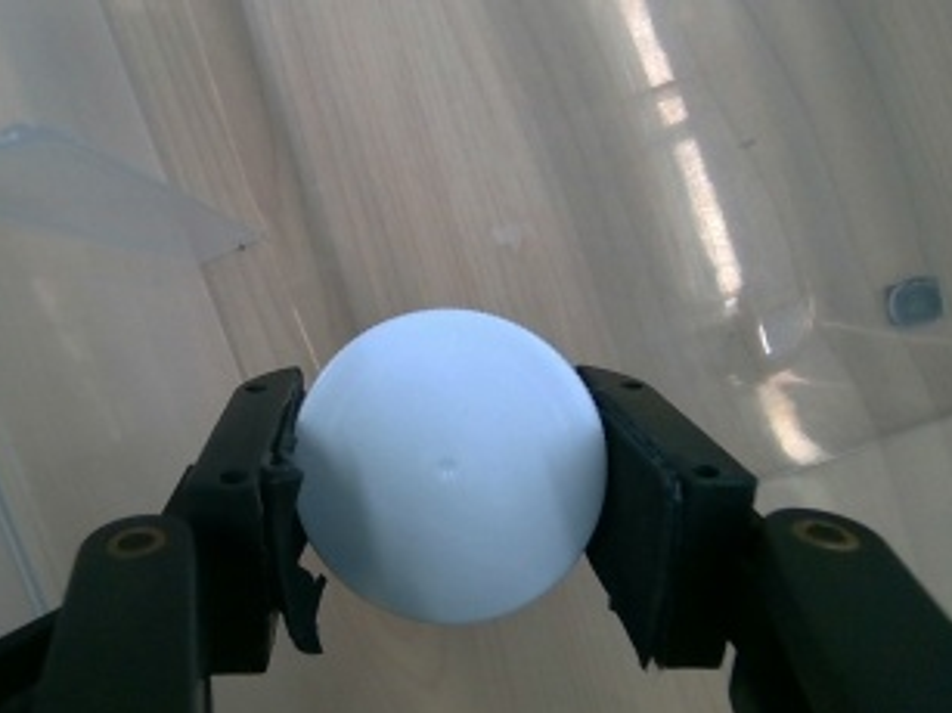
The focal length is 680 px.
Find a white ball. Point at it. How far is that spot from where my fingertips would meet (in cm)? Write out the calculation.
Where the fingertips would meet: at (433, 411), depth ≈ 11.2 cm
White ball: at (451, 438), depth ≈ 8.6 cm
Forward = object depth − fingertip depth = 8.6 − 11.2 = -2.6 cm
Right of the fingertips ≈ 0.0 cm
Down from the fingertips ≈ 0.2 cm
Total distance = √(forward² + right² + down²) = √((-2.6)² + 0.0² + 0.2²) = 2.6 cm
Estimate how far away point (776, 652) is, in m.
0.061
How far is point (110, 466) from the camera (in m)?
0.162
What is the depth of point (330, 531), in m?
0.087
